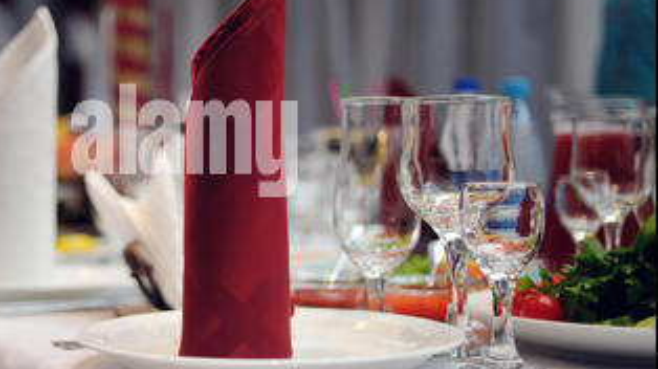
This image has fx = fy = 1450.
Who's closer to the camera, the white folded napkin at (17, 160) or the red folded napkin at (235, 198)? the red folded napkin
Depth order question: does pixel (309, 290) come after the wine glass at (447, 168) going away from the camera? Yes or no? yes
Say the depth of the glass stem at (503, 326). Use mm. ~898 mm
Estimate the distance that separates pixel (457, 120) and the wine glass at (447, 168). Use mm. ~32 mm
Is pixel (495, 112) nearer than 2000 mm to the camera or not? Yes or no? yes
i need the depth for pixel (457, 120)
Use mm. ~941 mm
